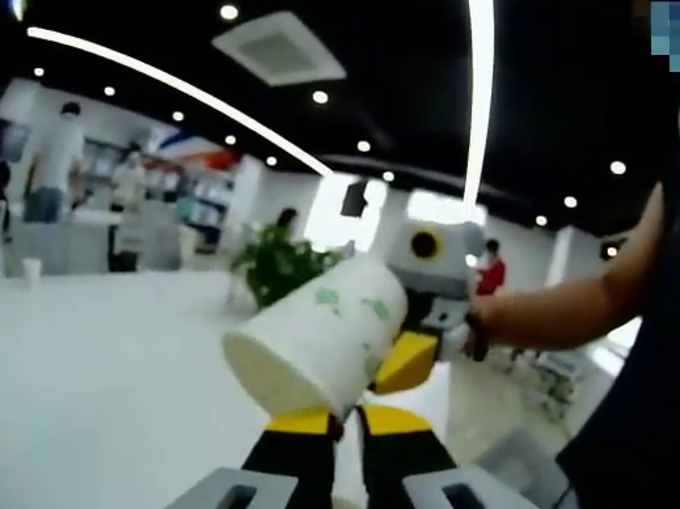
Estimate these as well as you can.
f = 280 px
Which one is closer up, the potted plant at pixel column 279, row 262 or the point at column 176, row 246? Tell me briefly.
The potted plant at pixel column 279, row 262 is in front.
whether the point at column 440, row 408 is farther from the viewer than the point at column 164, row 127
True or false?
false
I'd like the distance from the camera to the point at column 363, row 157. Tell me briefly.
That's 5.04 m.
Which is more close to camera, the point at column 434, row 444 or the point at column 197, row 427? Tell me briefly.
The point at column 434, row 444.
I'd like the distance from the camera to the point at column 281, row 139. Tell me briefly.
Roughly 4.44 m.
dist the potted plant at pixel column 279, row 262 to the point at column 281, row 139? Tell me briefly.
Around 4.27 m.
